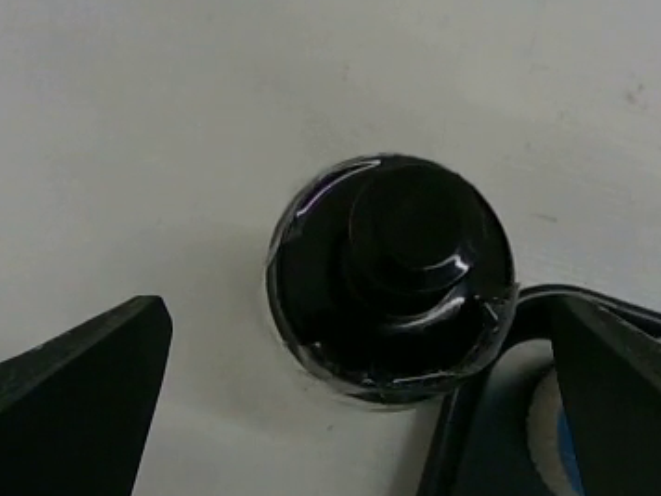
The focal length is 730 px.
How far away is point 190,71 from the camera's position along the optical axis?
287mm

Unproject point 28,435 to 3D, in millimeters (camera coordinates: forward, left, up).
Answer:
(96, 39, -24)

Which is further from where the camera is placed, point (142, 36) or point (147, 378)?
point (142, 36)

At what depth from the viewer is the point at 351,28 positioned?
0.293 metres

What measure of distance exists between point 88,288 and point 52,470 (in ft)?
0.571

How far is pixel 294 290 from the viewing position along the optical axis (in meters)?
0.159

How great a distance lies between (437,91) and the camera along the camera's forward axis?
0.288m

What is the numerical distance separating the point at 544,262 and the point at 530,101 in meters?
0.067

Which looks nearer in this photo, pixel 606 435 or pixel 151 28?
pixel 606 435

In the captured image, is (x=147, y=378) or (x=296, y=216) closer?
(x=147, y=378)

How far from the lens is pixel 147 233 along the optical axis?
10.78 inches

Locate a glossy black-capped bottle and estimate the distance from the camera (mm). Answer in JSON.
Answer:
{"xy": [390, 275], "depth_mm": 133}

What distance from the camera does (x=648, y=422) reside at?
0.314 feet

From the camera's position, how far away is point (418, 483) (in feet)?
0.847

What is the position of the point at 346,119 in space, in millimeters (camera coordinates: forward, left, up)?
(285, -7, 51)

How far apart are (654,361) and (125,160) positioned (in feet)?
0.729

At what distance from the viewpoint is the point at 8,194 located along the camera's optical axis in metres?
0.275

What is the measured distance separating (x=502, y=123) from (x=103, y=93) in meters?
0.157
